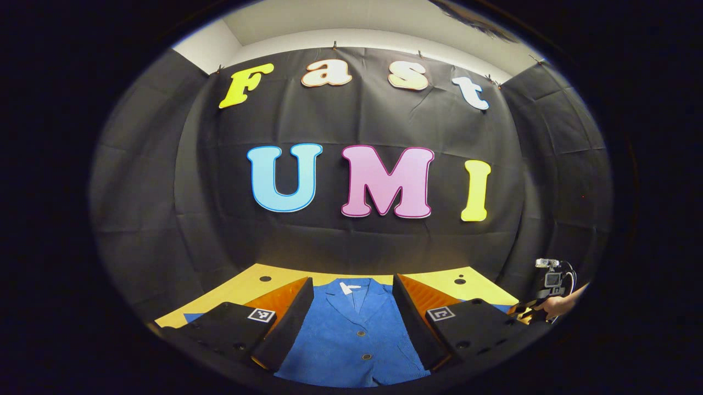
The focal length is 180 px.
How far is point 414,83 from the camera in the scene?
52.4 centimetres

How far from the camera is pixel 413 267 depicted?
0.712 m

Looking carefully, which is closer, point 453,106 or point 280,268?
point 453,106

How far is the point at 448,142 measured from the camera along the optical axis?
1.860 feet

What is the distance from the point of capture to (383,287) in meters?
0.636

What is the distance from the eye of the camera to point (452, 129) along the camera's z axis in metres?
0.548

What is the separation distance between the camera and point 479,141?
539mm

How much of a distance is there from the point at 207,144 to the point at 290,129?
508mm

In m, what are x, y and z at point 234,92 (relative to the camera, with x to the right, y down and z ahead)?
(-0.590, -0.630, 0.561)

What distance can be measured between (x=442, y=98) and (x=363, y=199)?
0.590 m

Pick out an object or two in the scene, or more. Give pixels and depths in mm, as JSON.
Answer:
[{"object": "blue jacket", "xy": [352, 335], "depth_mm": 358}, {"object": "table", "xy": [253, 276], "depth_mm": 611}]

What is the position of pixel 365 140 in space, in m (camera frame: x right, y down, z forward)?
(0.051, -0.259, 0.597)

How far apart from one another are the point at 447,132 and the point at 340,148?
0.428 m

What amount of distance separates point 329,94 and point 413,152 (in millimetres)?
417

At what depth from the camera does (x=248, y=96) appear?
0.566 metres

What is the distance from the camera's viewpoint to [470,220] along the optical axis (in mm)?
620
